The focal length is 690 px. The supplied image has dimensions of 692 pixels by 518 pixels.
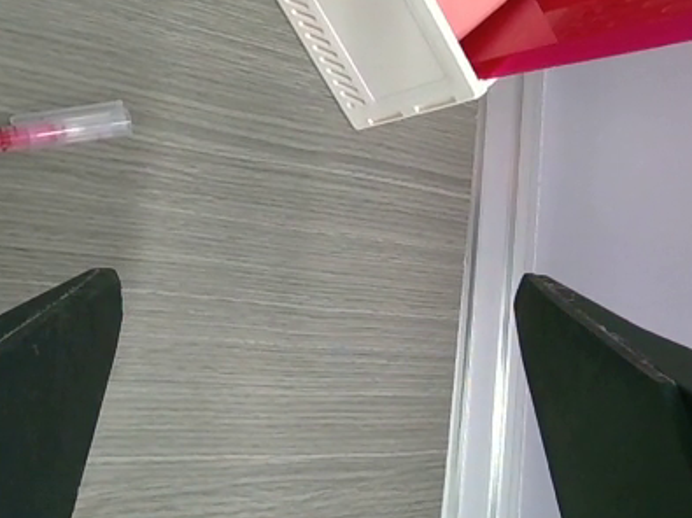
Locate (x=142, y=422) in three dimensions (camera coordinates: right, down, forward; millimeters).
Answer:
(-84, 68, 288)

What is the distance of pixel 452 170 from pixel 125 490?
0.737 feet

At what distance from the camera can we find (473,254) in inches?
15.45

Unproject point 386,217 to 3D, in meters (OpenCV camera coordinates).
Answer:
(0.020, -0.021, 0.351)

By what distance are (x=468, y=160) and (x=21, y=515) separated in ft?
1.028

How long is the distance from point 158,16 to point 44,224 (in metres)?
0.101

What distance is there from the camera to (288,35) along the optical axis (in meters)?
0.319

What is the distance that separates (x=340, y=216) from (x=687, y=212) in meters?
0.196

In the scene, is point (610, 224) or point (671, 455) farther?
point (610, 224)

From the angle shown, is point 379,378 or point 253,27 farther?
point 379,378

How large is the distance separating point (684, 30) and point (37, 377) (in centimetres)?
19.9

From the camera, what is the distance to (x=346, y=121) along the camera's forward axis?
33.7 centimetres

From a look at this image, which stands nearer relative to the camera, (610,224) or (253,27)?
(253,27)

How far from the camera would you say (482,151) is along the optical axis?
15.59 inches

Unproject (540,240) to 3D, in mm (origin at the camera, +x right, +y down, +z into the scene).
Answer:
(131, -13, 467)

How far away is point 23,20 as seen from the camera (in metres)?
0.257

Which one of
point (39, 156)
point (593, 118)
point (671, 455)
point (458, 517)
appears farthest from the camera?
point (593, 118)

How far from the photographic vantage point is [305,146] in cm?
32.5

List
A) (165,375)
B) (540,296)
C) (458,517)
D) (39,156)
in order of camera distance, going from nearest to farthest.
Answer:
(540,296)
(39,156)
(165,375)
(458,517)

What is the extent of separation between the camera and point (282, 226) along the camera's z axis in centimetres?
32.0

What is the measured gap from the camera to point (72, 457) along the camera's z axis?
125mm

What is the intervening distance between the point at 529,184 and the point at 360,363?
178 millimetres

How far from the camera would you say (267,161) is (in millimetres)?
315
